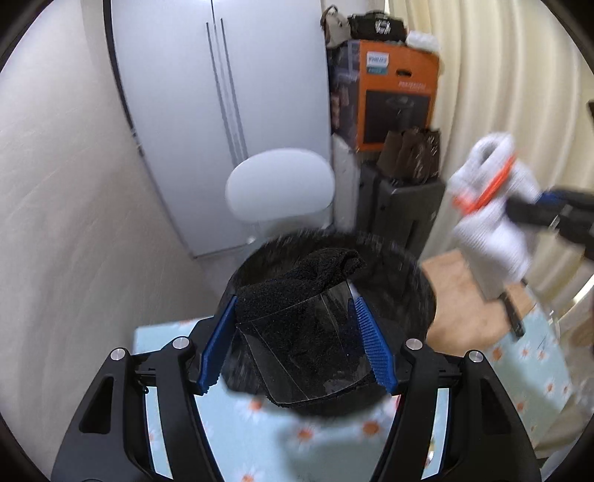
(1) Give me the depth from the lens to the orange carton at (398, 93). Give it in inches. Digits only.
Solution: 30.1
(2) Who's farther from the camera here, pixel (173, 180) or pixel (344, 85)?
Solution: pixel (173, 180)
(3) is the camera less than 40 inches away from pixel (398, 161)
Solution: yes
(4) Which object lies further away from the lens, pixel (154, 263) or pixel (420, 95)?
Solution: pixel (420, 95)
